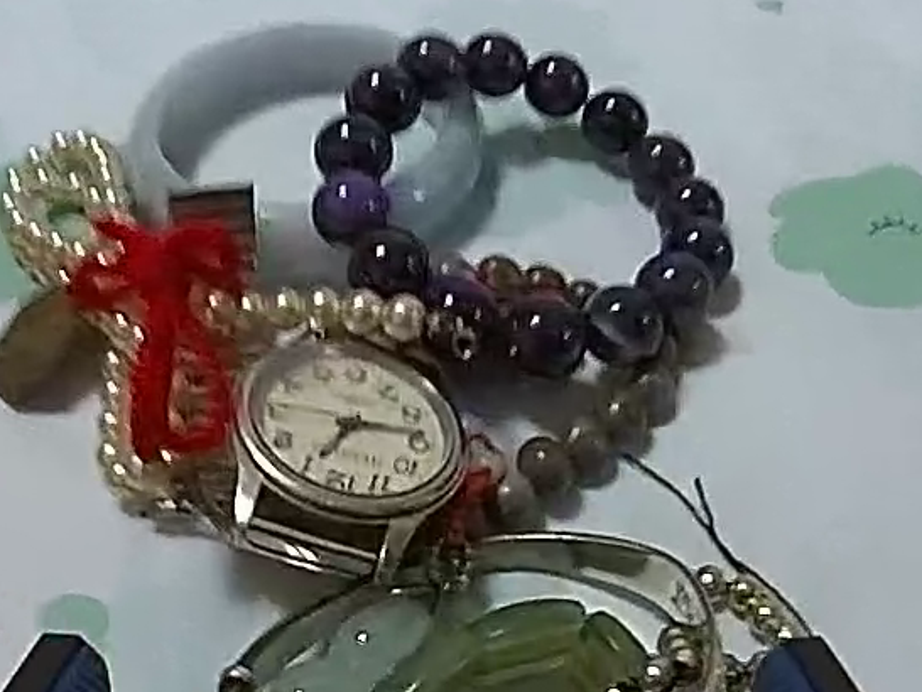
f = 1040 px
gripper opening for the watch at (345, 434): 3.2 cm
